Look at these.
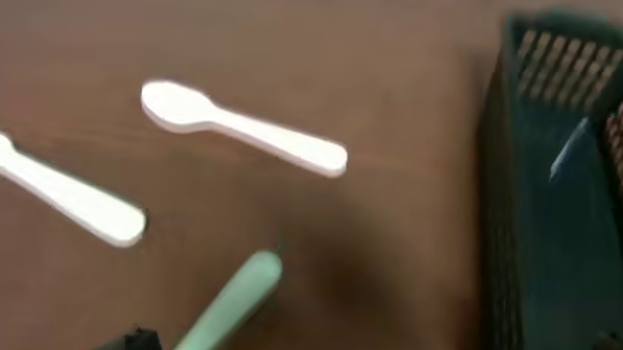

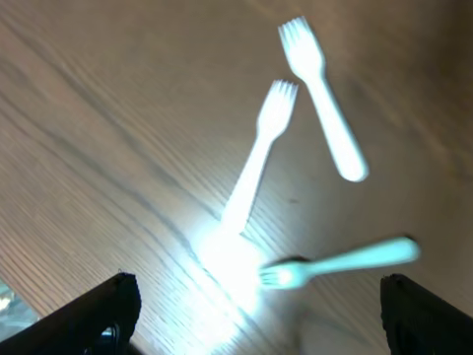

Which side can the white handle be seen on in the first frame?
left
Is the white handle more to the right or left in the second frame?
right
